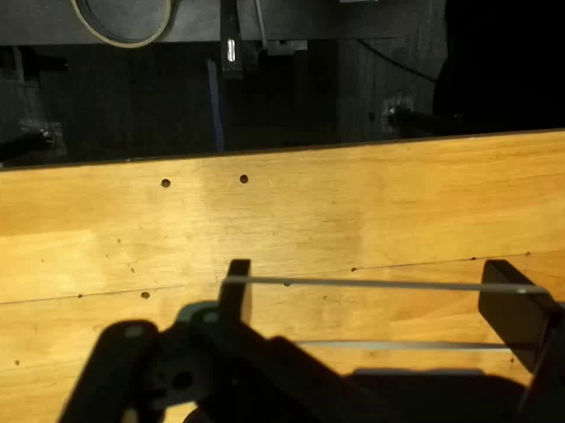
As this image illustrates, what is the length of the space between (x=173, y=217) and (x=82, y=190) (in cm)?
9.3

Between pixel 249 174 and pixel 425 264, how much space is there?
9.06 inches

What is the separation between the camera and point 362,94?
51.06 inches

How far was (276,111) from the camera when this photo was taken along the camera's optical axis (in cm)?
128.8

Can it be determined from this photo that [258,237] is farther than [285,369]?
Yes

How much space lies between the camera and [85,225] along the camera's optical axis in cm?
45.0

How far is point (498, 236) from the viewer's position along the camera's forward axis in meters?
0.496

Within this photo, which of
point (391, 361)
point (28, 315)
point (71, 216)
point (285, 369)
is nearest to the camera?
point (285, 369)

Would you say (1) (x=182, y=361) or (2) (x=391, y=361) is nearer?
(1) (x=182, y=361)

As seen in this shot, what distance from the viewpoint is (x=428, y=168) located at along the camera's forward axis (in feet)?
1.511

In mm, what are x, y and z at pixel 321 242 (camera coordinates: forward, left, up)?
(480, -43, -34)

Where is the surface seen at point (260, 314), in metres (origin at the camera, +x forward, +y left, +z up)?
(0.504, 0.026, -0.121)

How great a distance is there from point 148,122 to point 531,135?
106.2 cm

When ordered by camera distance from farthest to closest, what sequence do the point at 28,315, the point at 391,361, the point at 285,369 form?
the point at 391,361
the point at 28,315
the point at 285,369

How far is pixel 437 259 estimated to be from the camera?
1.640ft

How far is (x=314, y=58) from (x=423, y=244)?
894mm

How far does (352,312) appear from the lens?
0.516m

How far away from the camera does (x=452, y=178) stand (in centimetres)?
46.7

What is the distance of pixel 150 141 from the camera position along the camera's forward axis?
129.1 cm

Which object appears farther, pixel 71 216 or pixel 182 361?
pixel 71 216

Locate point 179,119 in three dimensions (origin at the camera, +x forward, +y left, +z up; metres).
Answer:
(1.276, 0.304, 0.271)

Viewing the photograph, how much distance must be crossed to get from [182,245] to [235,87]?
883 millimetres

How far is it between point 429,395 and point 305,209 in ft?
1.247
